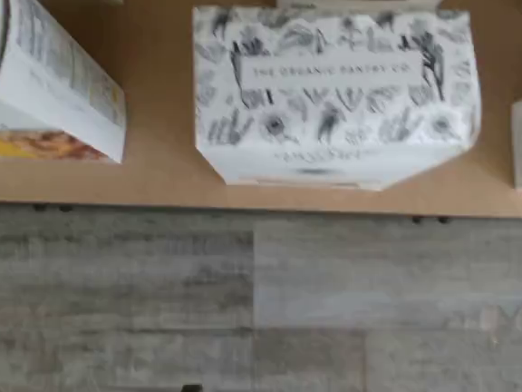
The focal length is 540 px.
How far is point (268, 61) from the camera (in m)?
0.238
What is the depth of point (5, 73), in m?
0.232
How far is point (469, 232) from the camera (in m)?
0.481
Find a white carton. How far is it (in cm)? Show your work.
Position in the image: (314, 97)
Edges: (196, 95), (479, 102)
Size in the image = √((479 - 196)² + (102 - 95)²) = 283 px
True size ≈ 12.2 cm
Depth = focal length × true size / size in the image = 540 × 12.2 / 283 = 23.3 cm
